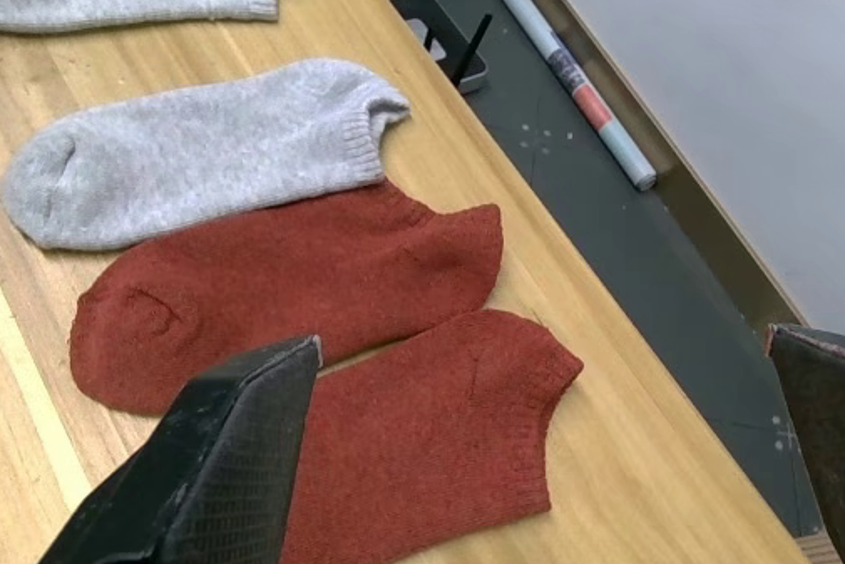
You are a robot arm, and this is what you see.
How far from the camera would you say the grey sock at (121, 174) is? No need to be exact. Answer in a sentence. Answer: The camera's distance to the grey sock at (121, 174) comes out to 30 cm.
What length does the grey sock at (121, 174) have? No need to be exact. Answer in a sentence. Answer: Measured along its longest side, the grey sock at (121, 174) is about 19 cm.
